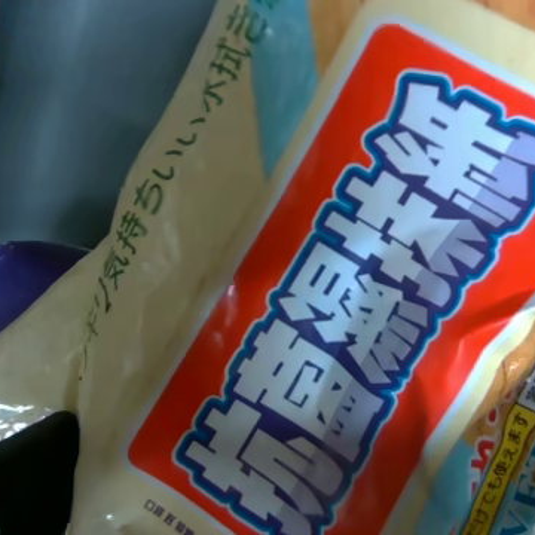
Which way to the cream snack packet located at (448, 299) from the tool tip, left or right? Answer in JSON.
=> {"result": "right"}
